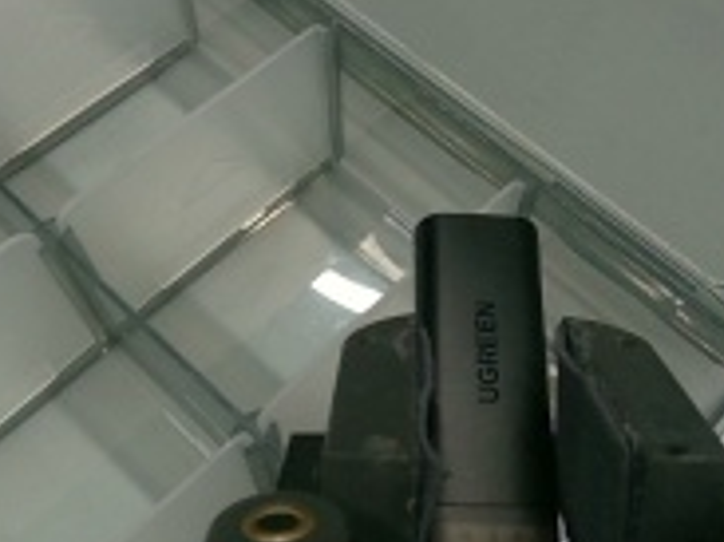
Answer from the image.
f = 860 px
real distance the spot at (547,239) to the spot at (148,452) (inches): 3
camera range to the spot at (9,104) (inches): 7
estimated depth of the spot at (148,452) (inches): 6
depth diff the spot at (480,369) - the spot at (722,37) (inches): -5
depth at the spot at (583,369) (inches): 3
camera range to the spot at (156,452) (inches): 6
